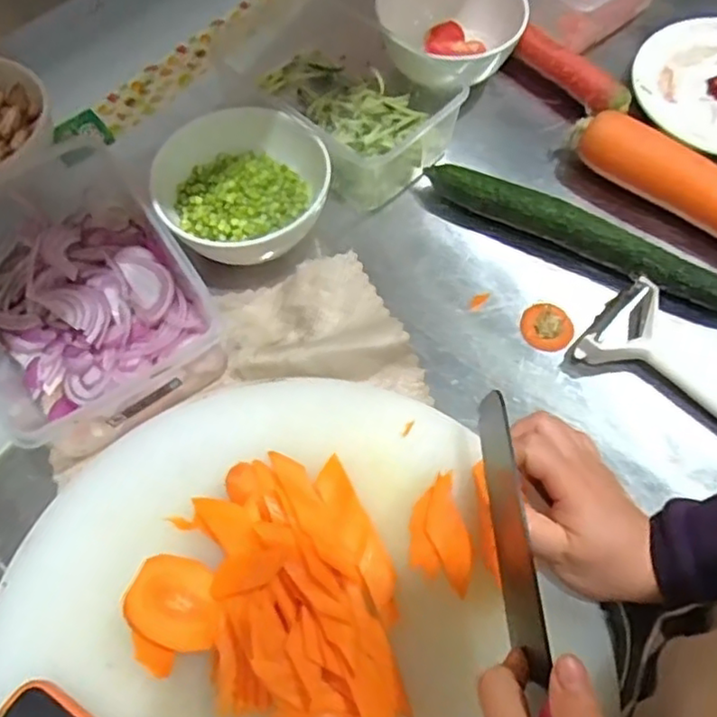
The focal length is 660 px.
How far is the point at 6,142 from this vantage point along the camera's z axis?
0.547 meters

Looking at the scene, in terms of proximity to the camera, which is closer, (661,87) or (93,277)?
(93,277)

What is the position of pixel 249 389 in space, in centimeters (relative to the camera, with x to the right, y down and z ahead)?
(-7.7, 2.2, 46.1)

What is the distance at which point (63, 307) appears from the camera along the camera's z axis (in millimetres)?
493

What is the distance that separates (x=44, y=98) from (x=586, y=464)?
51.9 cm

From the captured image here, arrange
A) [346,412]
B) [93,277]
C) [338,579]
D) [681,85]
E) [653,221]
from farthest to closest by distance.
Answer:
[681,85] > [653,221] > [93,277] > [346,412] > [338,579]

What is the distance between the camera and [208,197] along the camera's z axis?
53.1 centimetres

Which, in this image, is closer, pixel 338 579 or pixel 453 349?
pixel 338 579

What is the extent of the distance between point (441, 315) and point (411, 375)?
63mm

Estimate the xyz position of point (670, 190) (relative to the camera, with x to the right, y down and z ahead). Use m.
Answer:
(0.259, -0.139, 0.545)

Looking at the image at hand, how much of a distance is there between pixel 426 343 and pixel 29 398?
11.79 inches

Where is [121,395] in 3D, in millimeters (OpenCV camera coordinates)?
(-154, 24, 426)

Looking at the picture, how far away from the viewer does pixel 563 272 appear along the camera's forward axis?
549 mm

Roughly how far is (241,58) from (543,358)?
447 millimetres

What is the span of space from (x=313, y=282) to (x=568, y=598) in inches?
11.35

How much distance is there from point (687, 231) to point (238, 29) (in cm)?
48.9

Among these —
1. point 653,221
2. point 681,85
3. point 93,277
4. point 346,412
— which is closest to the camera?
point 346,412

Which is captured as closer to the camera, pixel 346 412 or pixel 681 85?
pixel 346 412

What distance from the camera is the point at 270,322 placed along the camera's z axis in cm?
52.1

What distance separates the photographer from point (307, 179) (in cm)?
55.0

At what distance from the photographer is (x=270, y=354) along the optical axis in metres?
0.485

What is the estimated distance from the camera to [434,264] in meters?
0.550

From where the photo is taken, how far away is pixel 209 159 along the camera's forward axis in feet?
1.811
